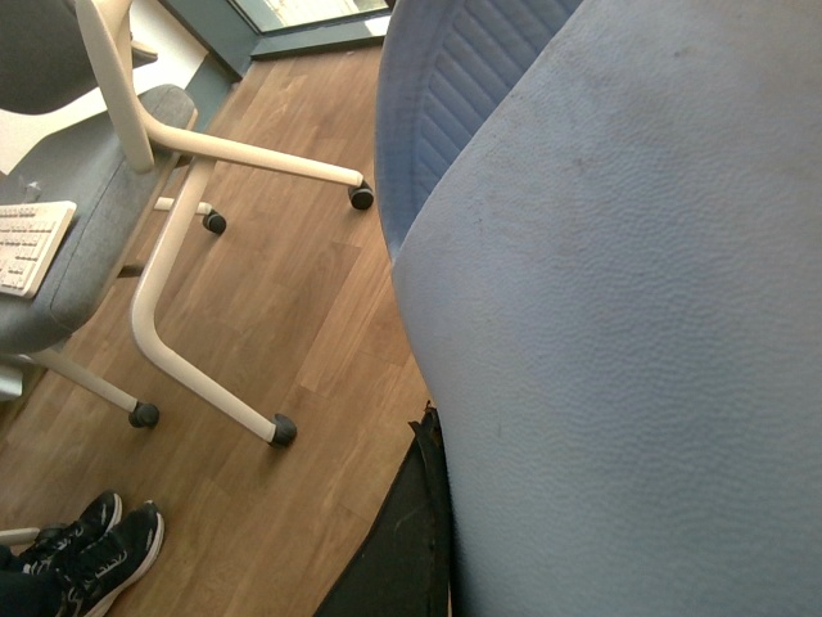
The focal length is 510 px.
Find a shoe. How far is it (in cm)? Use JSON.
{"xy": [93, 579], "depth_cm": 82.4}
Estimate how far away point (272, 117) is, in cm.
138.8
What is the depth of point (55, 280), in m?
0.574
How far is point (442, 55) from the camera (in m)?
0.089
